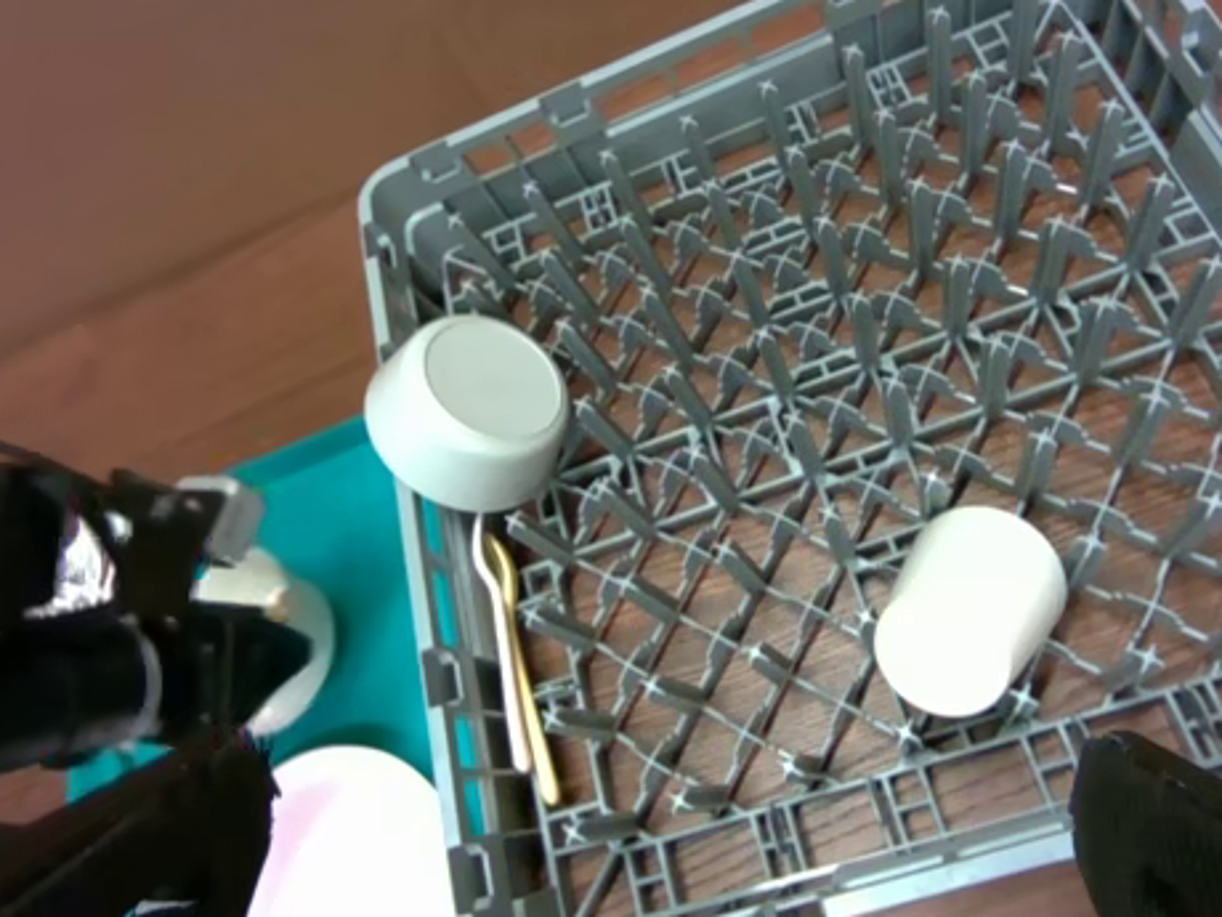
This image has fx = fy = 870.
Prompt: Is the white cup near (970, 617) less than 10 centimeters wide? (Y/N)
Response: Y

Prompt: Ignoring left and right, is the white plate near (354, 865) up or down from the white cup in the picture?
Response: down

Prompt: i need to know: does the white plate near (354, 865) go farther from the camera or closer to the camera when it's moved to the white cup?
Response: closer

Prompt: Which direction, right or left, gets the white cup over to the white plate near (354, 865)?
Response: left

